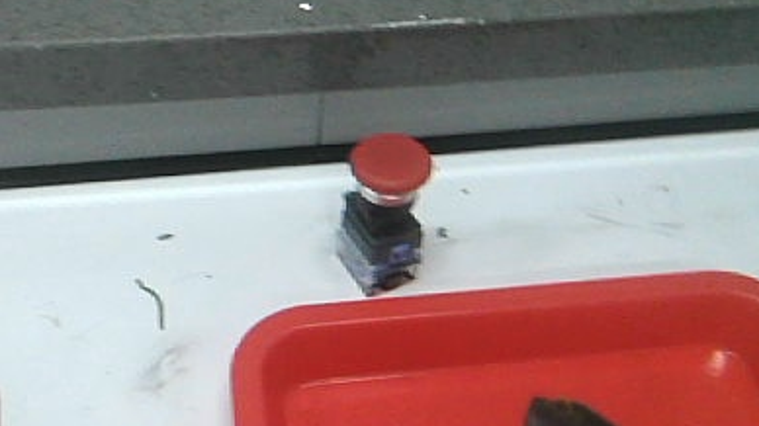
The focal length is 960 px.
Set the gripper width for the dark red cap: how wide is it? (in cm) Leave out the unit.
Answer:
3.6
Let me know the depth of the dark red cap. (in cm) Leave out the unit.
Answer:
43.7
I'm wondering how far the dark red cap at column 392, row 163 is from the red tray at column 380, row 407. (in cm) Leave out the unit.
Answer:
11.1
